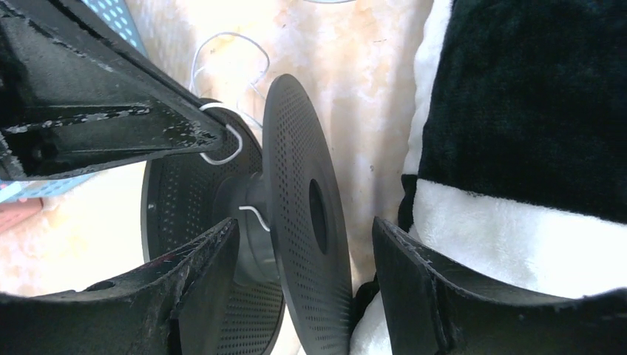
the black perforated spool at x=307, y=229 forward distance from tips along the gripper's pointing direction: 12 millimeters
